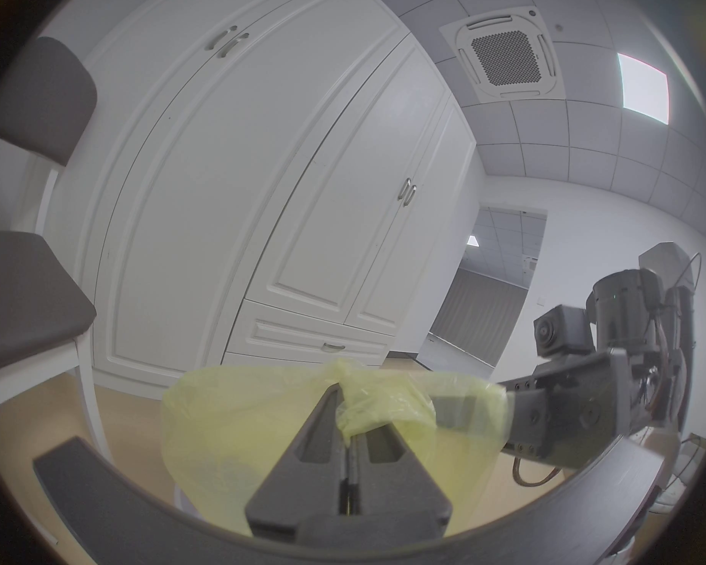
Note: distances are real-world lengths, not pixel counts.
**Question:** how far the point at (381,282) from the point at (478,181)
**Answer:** Best guess: 2.62 m.

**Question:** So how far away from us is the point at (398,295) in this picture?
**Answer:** Its depth is about 0.93 m.

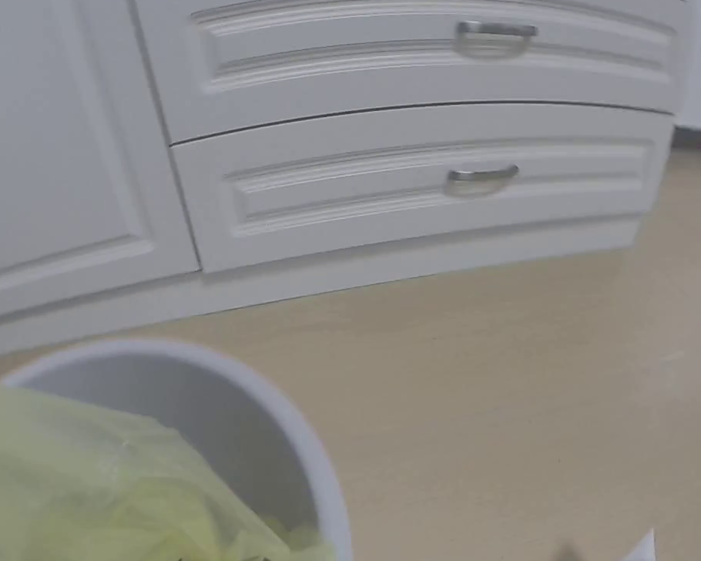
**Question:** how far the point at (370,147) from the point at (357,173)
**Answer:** Best guess: 0.04 m.

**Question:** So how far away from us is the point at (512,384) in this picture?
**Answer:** Its depth is about 0.48 m.

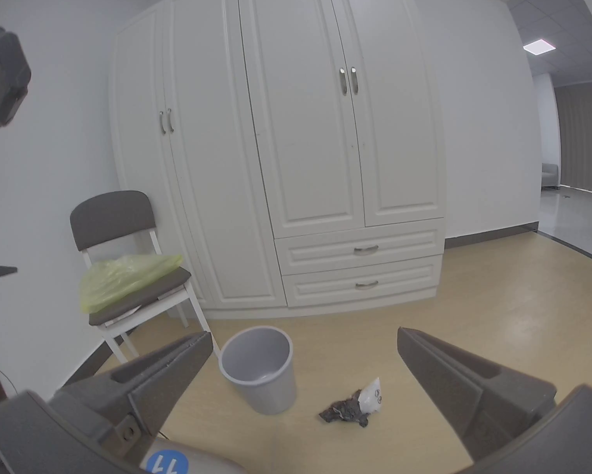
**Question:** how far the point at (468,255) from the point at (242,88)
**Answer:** Best guess: 1.77 m.

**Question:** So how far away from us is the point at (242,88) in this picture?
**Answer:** Its depth is about 0.68 m.

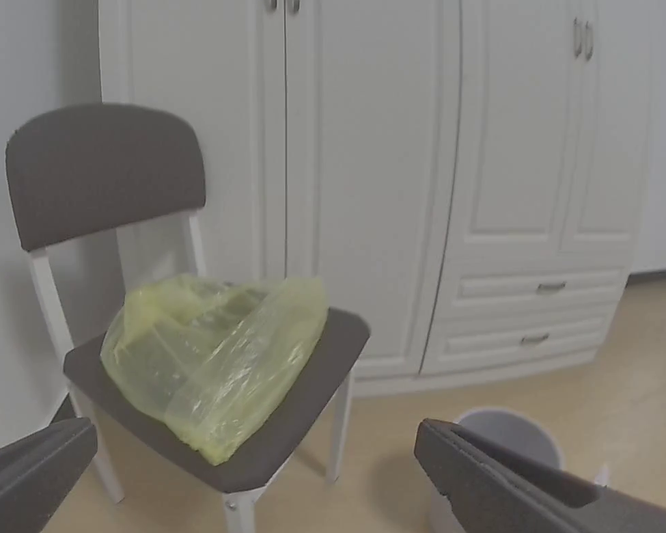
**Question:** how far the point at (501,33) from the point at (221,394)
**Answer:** Best guess: 0.94 m.

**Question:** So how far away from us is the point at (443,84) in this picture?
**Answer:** Its depth is about 0.74 m.

